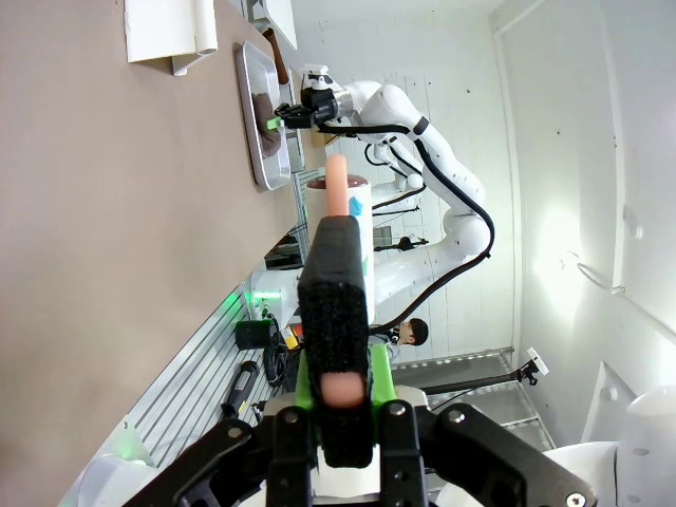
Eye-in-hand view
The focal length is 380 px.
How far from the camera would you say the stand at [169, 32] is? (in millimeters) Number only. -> 358
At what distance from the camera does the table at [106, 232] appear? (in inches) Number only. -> 12.6
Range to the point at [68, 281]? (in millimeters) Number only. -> 262
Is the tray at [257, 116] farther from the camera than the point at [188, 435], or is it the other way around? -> tray at [257, 116]
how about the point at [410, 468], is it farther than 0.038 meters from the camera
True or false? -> true
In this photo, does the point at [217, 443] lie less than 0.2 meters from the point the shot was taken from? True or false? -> true
